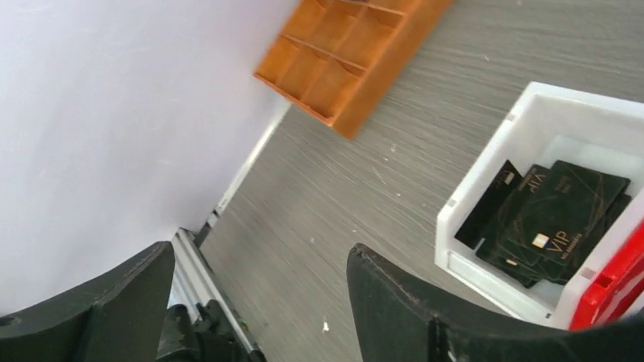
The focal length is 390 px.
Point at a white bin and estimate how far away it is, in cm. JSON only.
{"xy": [588, 129], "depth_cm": 33.2}
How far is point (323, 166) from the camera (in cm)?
58.7
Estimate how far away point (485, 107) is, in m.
0.437
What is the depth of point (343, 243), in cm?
51.4
